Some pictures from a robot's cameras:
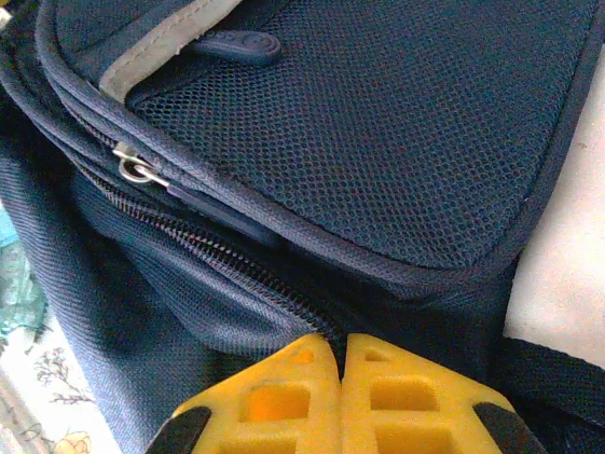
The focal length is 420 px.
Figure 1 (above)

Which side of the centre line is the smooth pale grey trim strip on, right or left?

left

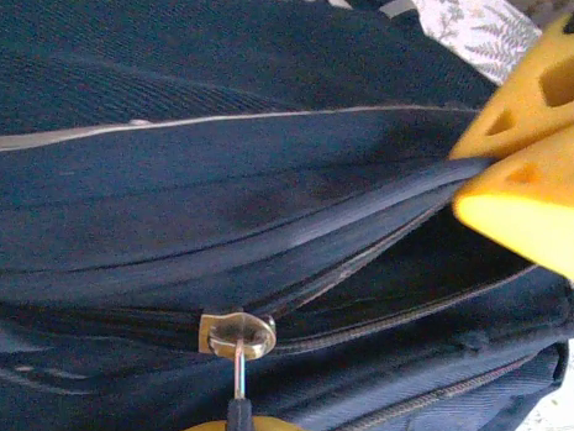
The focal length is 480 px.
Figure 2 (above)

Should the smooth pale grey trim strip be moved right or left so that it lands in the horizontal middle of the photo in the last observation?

left

